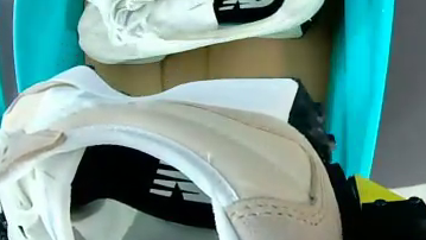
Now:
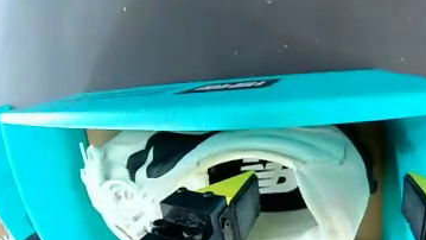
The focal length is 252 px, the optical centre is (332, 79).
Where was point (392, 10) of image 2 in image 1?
out of view
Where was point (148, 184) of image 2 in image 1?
out of view
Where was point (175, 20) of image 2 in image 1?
out of view
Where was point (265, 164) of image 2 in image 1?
out of view
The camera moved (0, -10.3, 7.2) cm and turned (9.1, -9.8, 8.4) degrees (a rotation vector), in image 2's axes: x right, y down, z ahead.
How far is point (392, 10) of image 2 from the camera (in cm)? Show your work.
Match in image 1: out of view, so can't triangulate
Depth by eye ≈ 21.2 cm
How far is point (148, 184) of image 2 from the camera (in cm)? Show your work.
Match in image 1: out of view, so can't triangulate
Depth by eye ≈ 11.8 cm
